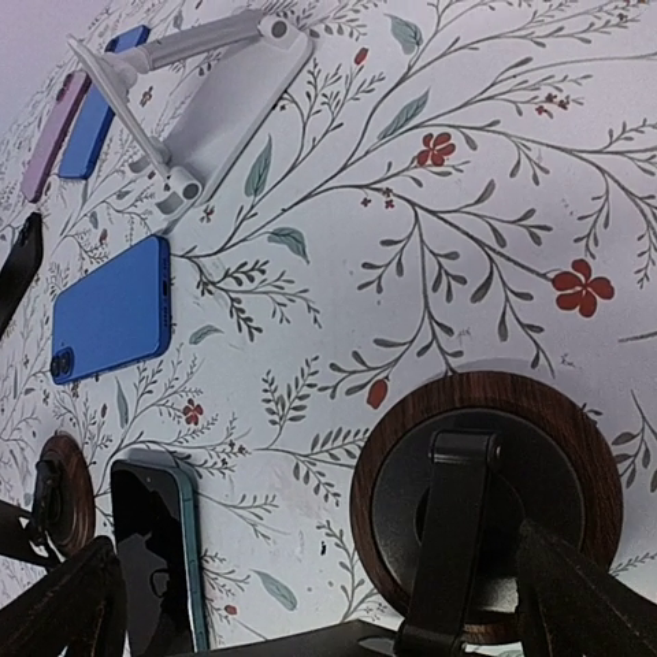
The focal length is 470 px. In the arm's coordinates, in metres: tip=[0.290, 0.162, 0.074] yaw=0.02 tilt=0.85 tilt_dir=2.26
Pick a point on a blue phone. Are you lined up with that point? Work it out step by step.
Blue phone: pixel (112, 318)
Going straight down, the gripper lands at: (419, 516)
Offset right in the picture ≈ -0.192 m
Offset up in the picture ≈ 0.091 m
Picture right, in the arm's axes = (cos(yaw), sin(yaw)) = (cos(0.02), sin(0.02)) = (1.000, 0.020)
Picture up, in the arm's axes = (-sin(yaw), cos(yaw)) = (-0.020, 1.000)
Move = offset right · picture right + offset up · picture up = -0.192 · (1.000, 0.020) + 0.091 · (-0.020, 1.000) = (-0.194, 0.087) m
New position = tip + move = (0.290, 0.162) + (-0.194, 0.087) = (0.096, 0.249) m
Length of the move = √((-0.194)² + 0.087²) = 0.213 m
Lined up (within 0.02 m)? 0.213 ≥ 0.02, so no
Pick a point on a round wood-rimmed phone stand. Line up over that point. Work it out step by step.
Round wood-rimmed phone stand: pixel (560, 478)
Going straight down, the gripper lands at: (419, 516)
Offset right in the picture ≈ 0.043 m
Offset up in the picture ≈ 0.011 m
Picture right, in the arm's axes = (cos(yaw), sin(yaw)) = (cos(0.02), sin(0.02)) = (1.000, 0.020)
Picture up, in the arm's axes = (-sin(yaw), cos(yaw)) = (-0.020, 1.000)
Move = offset right · picture right + offset up · picture up = 0.043 · (1.000, 0.020) + 0.011 · (-0.020, 1.000) = (0.043, 0.012) m
New position = tip + move = (0.290, 0.162) + (0.043, 0.012) = (0.333, 0.174) m
Length of the move = √(0.043² + 0.012²) = 0.045 m
Lined up before moving (within 0.02 m)? 0.045 ≥ 0.02, so no
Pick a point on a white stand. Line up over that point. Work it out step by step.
White stand: pixel (247, 82)
Going straight down, the gripper lands at: (419, 516)
Offset right in the picture ≈ -0.082 m
Offset up in the picture ≈ 0.204 m
Picture right, in the arm's axes = (cos(yaw), sin(yaw)) = (cos(0.02), sin(0.02)) = (1.000, 0.020)
Picture up, in the arm's axes = (-sin(yaw), cos(yaw)) = (-0.020, 1.000)
Move = offset right · picture right + offset up · picture up = -0.082 · (1.000, 0.020) + 0.204 · (-0.020, 1.000) = (-0.086, 0.202) m
New position = tip + move = (0.290, 0.162) + (-0.086, 0.202) = (0.204, 0.364) m
Length of the move = √((-0.086)² + 0.202²) = 0.220 m
Lined up before moving (within 0.02 m)? 0.220 ≥ 0.02, so no
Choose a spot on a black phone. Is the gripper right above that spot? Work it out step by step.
Black phone: pixel (18, 273)
Going straight down, the gripper lands at: (419, 516)
Offset right in the picture ≈ -0.394 m
Offset up in the picture ≈ 0.165 m
Picture right, in the arm's axes = (cos(yaw), sin(yaw)) = (cos(0.02), sin(0.02)) = (1.000, 0.020)
Picture up, in the arm's axes = (-sin(yaw), cos(yaw)) = (-0.020, 1.000)
Move = offset right · picture right + offset up · picture up = -0.394 · (1.000, 0.020) + 0.165 · (-0.020, 1.000) = (-0.397, 0.157) m
New position = tip + move = (0.290, 0.162) + (-0.397, 0.157) = (-0.107, 0.319) m
Length of the move = √((-0.397)² + 0.157²) = 0.427 m
Lined up (within 0.02 m)? 0.427 ≥ 0.02, so no
